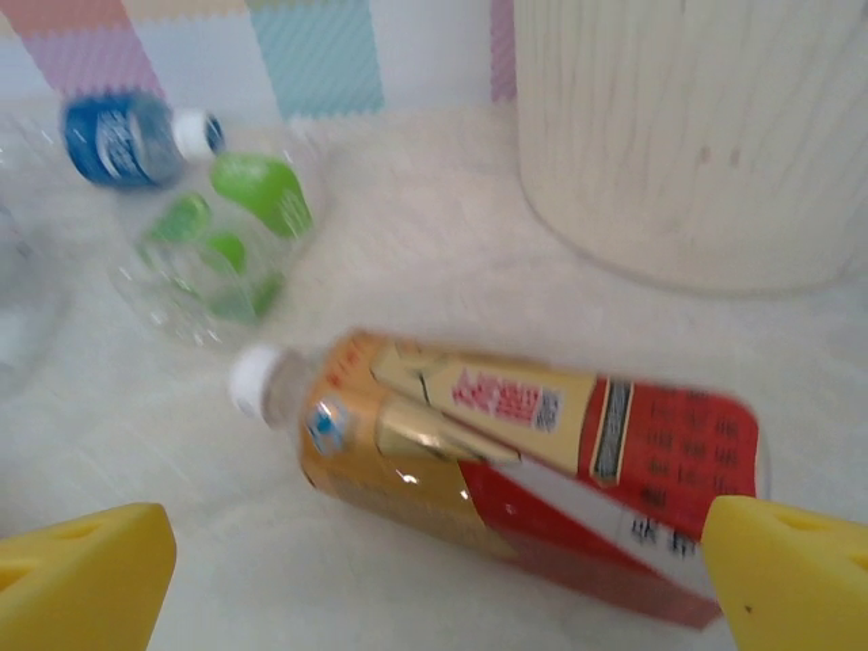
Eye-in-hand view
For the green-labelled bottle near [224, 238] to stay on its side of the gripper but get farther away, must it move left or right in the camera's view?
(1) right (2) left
2
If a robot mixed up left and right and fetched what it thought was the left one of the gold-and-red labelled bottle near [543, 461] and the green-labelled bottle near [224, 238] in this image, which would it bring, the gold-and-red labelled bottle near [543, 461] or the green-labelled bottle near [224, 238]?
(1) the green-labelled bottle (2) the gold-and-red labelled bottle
2
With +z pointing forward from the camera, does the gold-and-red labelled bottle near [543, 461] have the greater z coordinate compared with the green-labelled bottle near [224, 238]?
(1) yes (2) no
2
